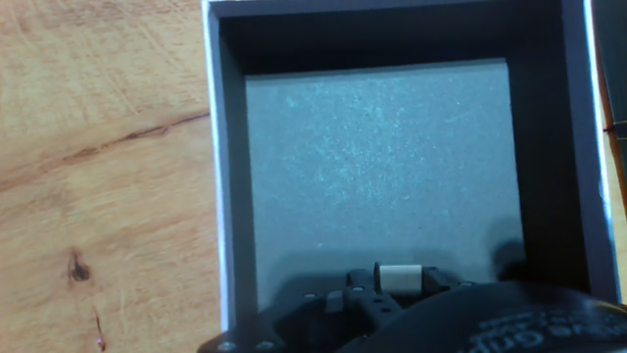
Query: Estimate depth: the spot at (248, 155). Use mm. Number only.
Result: 230
Query: How far does the spot at (122, 330) lie from the point of view of this shot? Use mm. Number only.
Result: 235
Query: Guess how far the spot at (36, 72) is from the lens. Use mm. Number only.
Result: 244
Query: From this vantage point, how far off is the spot at (176, 327)? Use mm. Number only.
Result: 235
Query: What's the depth to the spot at (282, 286)? Use mm. Number only.
Result: 229
